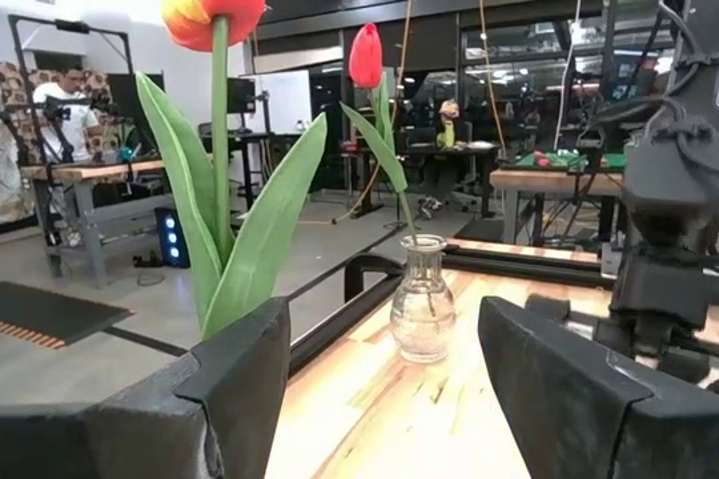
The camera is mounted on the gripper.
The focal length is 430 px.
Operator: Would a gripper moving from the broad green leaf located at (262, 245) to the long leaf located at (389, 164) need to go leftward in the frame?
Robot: No.
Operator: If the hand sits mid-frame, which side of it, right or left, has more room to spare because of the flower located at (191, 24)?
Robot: Right.
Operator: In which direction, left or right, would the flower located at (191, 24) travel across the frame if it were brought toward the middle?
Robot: Right.
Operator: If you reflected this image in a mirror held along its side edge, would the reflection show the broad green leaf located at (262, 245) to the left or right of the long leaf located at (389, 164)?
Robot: Right.
